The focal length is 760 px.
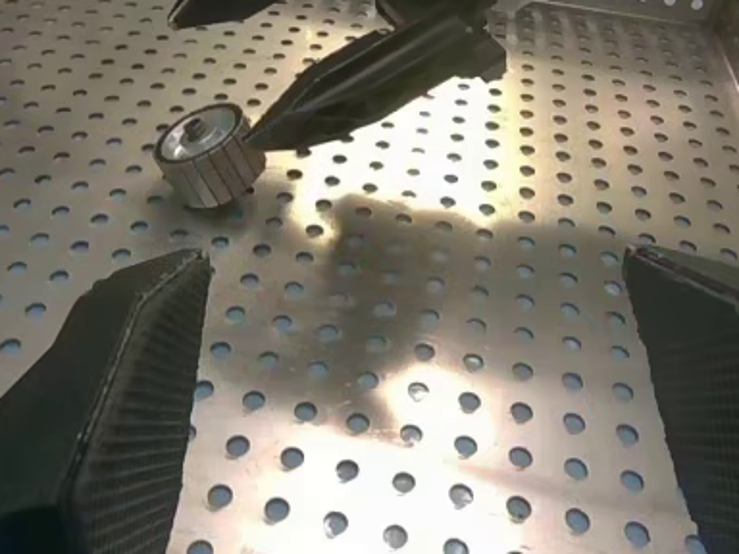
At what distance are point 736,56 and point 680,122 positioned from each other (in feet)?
0.248

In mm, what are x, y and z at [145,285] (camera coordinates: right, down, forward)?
(-26, 1, 86)

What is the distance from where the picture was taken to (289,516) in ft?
0.625

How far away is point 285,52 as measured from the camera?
1.177 ft

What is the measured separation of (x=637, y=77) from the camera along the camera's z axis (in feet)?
1.207

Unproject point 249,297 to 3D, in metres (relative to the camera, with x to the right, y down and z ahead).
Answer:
(-0.038, 0.006, 0.240)

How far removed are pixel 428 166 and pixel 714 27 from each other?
0.730 feet

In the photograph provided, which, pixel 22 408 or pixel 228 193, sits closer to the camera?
pixel 22 408

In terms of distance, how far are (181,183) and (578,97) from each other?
192 mm

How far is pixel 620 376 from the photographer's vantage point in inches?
9.14

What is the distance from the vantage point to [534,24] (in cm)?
40.2

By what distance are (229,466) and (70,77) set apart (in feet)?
0.693

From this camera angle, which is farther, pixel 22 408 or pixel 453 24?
pixel 453 24

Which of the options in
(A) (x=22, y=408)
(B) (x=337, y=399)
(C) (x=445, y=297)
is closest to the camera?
(A) (x=22, y=408)

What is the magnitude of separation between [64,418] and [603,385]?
0.622 ft

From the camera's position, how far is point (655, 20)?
1.377 feet

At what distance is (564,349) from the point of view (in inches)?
9.39

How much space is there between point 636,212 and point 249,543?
0.627ft

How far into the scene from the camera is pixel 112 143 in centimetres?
29.5

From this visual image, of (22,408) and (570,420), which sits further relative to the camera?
(570,420)

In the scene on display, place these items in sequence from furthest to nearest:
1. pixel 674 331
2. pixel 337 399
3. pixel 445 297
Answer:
pixel 445 297, pixel 337 399, pixel 674 331

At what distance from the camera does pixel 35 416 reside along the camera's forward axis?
6.7 centimetres

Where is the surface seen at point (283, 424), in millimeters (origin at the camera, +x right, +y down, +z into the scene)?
(-24, 40, 209)
